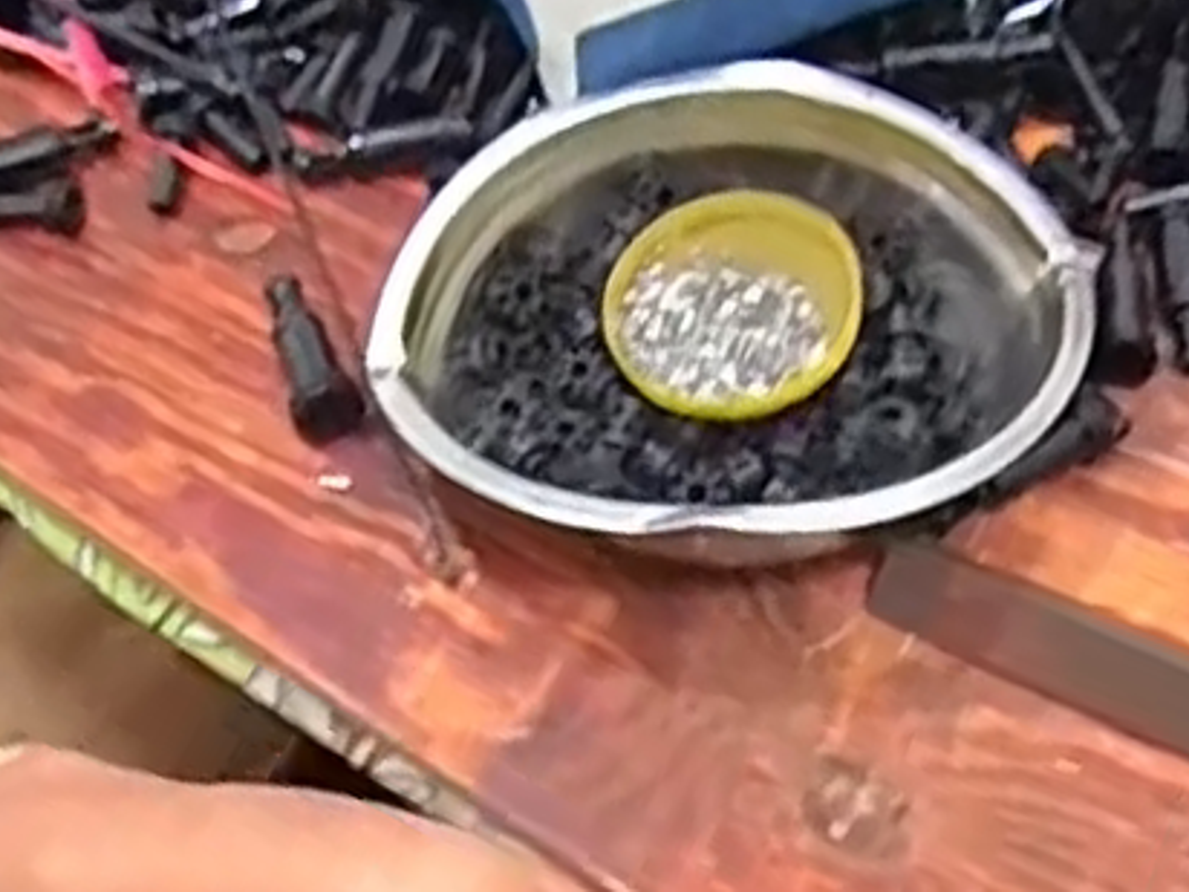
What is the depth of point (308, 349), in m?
0.549
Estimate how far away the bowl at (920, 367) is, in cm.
53.5
